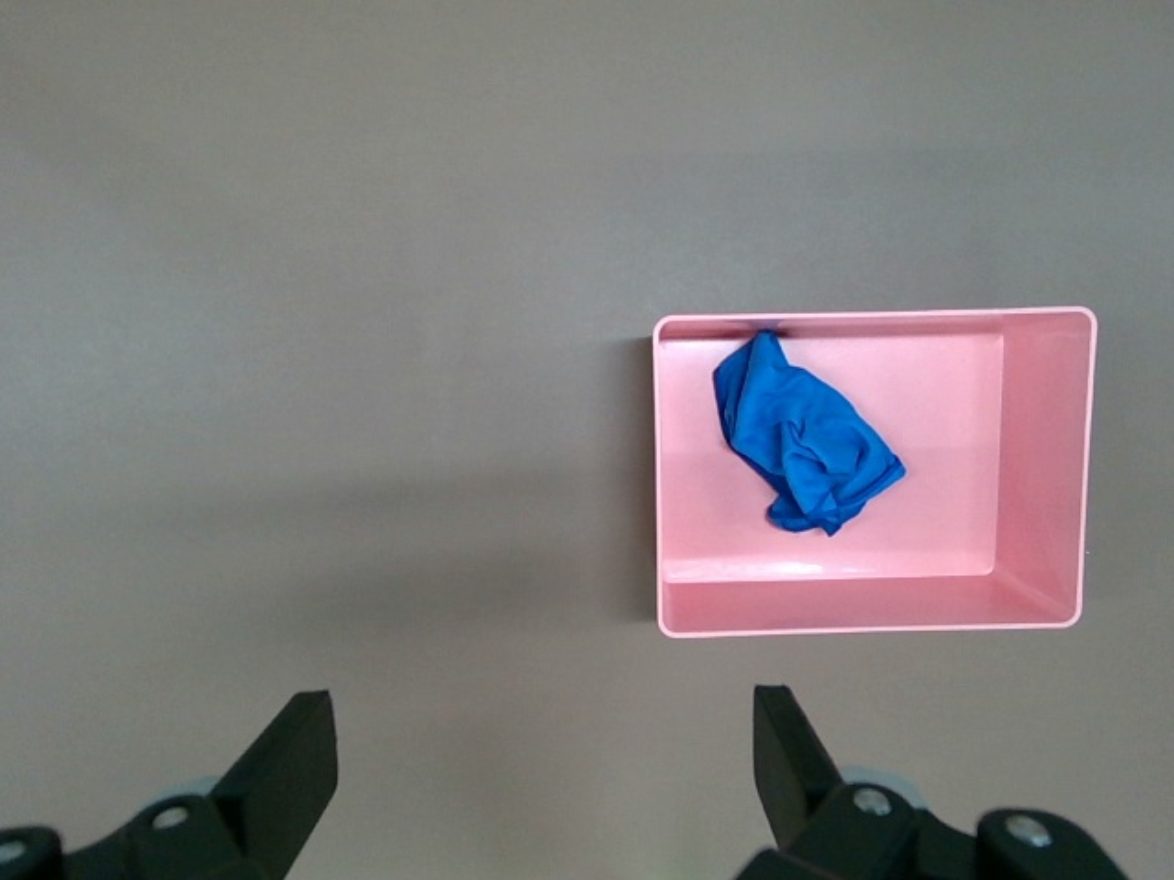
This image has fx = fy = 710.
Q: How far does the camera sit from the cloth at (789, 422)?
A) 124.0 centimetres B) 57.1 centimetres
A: B) 57.1 centimetres
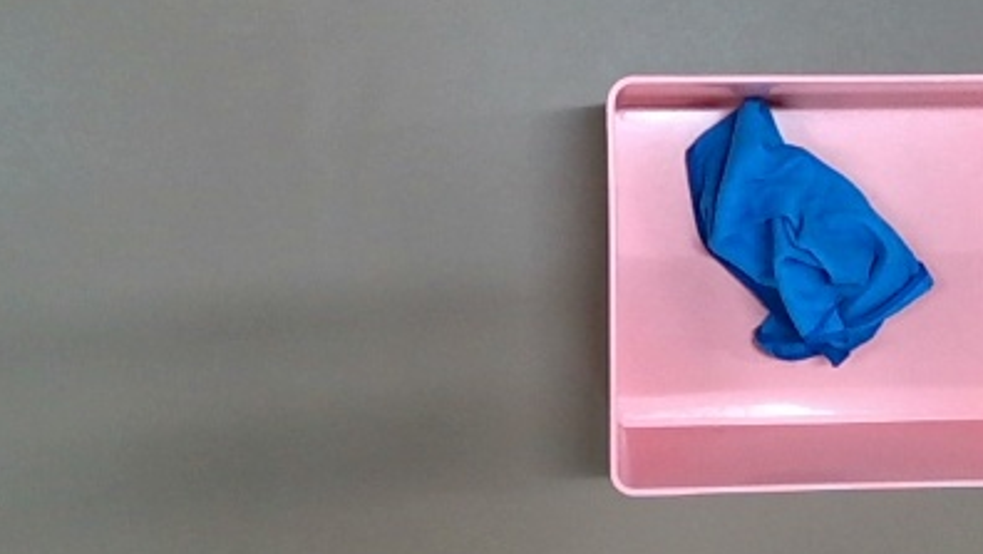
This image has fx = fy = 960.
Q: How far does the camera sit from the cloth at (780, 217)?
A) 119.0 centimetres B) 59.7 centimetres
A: B) 59.7 centimetres
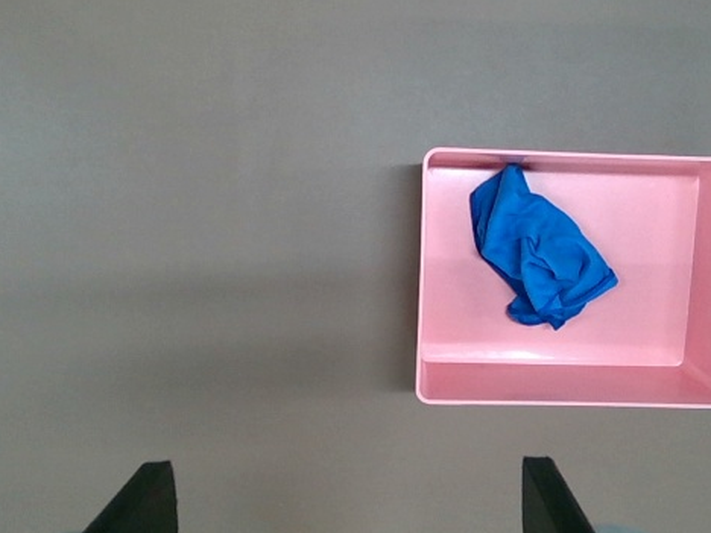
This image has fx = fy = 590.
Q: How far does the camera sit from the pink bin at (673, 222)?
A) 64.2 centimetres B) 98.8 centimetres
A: A) 64.2 centimetres
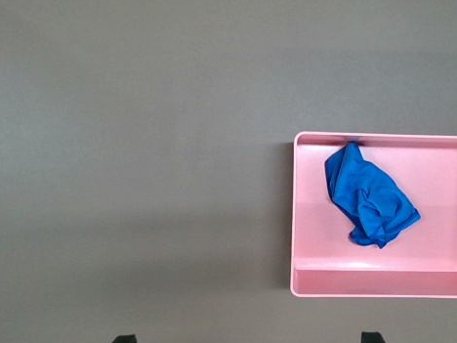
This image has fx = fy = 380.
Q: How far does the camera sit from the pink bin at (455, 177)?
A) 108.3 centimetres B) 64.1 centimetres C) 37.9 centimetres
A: B) 64.1 centimetres
